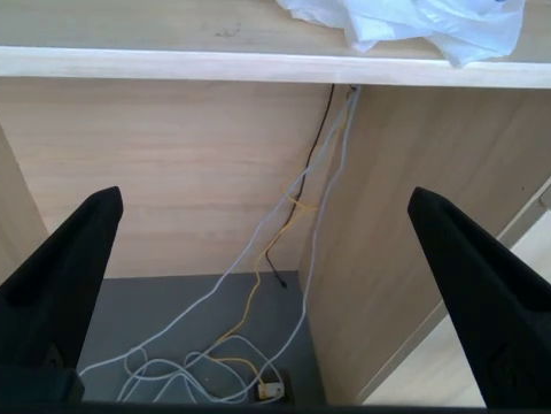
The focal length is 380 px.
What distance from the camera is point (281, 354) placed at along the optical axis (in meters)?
1.064

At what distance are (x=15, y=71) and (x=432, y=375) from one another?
781 millimetres

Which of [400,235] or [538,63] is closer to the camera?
[538,63]

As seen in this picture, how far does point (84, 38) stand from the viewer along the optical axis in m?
0.227

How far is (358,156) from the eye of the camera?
0.788 m

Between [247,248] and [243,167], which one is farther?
[247,248]

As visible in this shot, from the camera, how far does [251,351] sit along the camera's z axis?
1.053 meters

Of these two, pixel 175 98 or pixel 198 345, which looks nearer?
pixel 175 98

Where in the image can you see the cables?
[264,311]

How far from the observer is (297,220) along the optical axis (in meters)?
1.047

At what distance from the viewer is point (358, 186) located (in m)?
0.793

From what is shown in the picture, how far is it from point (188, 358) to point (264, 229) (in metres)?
0.407

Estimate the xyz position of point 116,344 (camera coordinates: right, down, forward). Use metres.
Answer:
(-0.442, 0.381, 1.005)

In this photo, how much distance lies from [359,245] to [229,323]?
0.494m

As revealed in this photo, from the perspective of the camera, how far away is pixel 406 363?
26.44 inches

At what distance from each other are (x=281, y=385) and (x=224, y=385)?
0.153 metres

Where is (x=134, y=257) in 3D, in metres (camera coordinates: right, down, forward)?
(-0.414, 0.149, 1.074)

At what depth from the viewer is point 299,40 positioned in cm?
24.9
